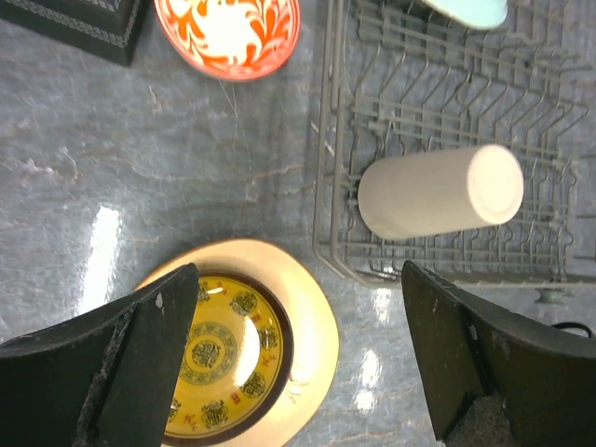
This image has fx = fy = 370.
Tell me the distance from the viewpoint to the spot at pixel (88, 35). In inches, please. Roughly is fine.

That's 10 inches.

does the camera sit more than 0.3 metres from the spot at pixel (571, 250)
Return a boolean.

true

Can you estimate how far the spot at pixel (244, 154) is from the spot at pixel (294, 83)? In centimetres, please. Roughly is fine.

~9 centimetres

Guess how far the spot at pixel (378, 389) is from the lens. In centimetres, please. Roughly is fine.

Somewhere near 40 centimetres.

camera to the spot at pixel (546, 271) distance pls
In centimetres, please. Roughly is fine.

Maybe 50 centimetres.

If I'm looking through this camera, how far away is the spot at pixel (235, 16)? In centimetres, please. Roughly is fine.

Somewhere near 32 centimetres.

